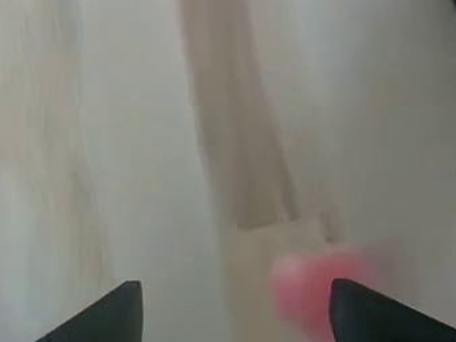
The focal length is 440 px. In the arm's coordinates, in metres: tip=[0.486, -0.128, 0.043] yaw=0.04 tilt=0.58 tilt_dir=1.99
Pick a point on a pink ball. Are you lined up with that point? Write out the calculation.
Pink ball: at (303, 272)
Where the gripper would land: (256, 295)
Offset right in the picture ≈ 0.016 m
Offset up in the picture ≈ 0.007 m
Picture right, in the arm's axes = (cos(yaw), sin(yaw)) = (cos(0.04), sin(0.04)) = (0.999, 0.040)
Picture up, in the arm's axes = (-sin(yaw), cos(yaw)) = (-0.040, 0.999)
Move = offset right · picture right + offset up · picture up = 0.016 · (0.999, 0.040) + 0.007 · (-0.040, 0.999) = (0.016, 0.008) m
Goal = tip + move = (0.486, -0.128) + (0.016, 0.008) = (0.502, -0.120) m
Distance to move = √(0.016² + 0.008²) = 0.018 m
Lined up (within 0.02 m)? 0.018 < 0.02, so yes
